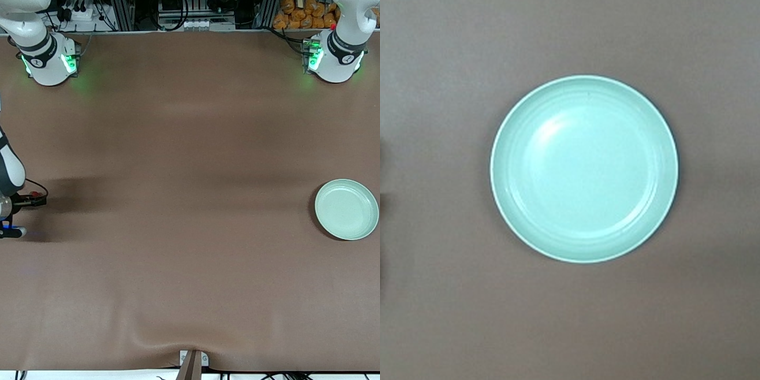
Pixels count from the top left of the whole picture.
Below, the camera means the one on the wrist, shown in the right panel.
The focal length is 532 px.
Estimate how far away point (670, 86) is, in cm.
56.7
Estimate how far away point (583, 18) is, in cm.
55.4
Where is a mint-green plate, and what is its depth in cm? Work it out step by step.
Position in the image: (584, 169)
Edge pixels: (490, 169), (678, 169)
Apparent span = 678 - 490 = 188 px
True span ~ 20.0 cm
Distance from the camera = focal length * true span / apparent span = 532 * 20.0 / 188 = 56.6 cm
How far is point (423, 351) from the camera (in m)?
0.631
